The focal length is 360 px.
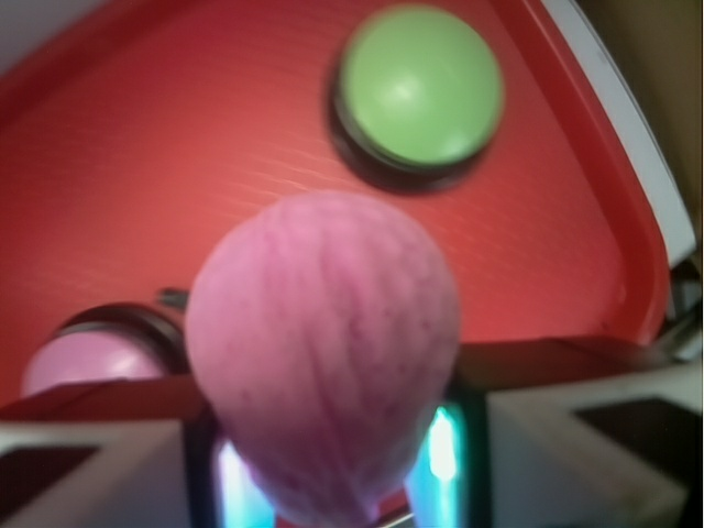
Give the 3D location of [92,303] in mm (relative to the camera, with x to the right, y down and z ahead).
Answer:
(-127, 18, 185)

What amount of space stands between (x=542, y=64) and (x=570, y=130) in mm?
38

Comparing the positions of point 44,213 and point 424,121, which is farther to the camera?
point 44,213

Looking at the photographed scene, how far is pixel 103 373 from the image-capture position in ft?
0.50

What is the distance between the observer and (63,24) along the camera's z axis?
0.17 metres

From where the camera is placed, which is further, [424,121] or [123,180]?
[123,180]

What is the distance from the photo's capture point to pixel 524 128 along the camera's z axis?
0.621 ft

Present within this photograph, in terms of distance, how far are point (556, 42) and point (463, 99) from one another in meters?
0.08

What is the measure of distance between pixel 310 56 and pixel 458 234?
0.395ft

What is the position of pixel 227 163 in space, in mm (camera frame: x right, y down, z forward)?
(-55, -54, 185)

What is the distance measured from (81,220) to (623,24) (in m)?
0.32

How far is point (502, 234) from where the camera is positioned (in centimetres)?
19.1

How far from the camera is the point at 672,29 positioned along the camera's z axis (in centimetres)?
16.2

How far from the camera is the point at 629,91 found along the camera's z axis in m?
0.20

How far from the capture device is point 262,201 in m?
0.19

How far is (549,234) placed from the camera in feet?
0.63

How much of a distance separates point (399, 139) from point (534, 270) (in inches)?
4.13

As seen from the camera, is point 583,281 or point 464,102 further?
point 583,281

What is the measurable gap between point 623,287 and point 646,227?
0.119ft

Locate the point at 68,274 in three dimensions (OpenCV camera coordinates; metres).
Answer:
(-0.140, 0.003, 0.184)

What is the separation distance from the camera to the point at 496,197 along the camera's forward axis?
0.625 feet
